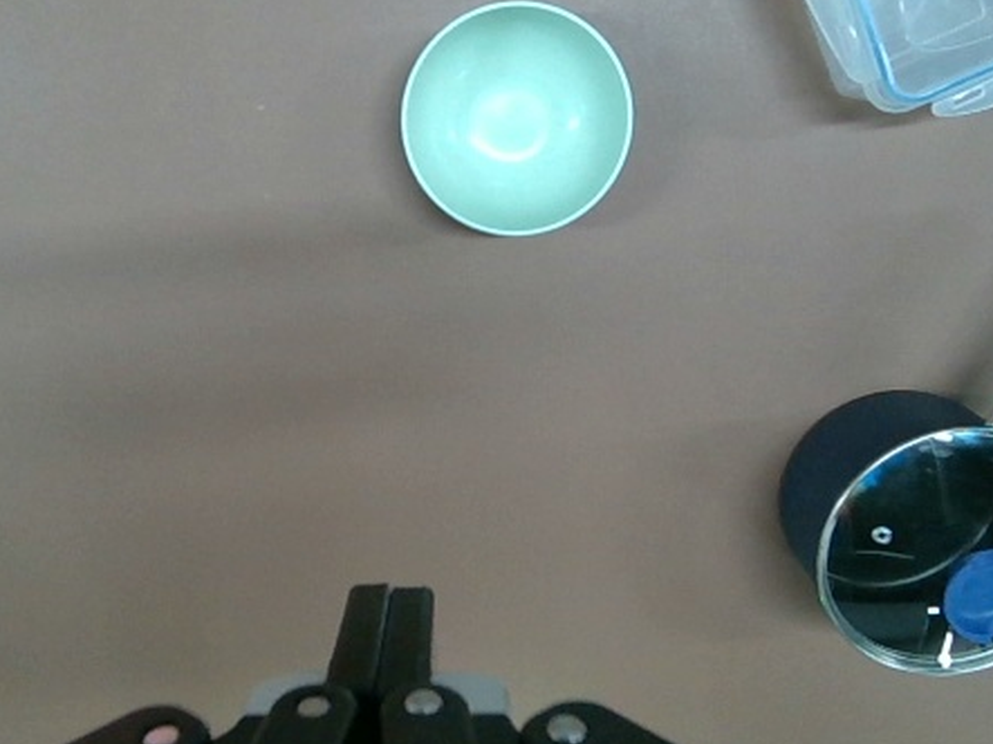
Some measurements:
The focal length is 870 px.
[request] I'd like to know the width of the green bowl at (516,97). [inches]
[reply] 5.3 inches
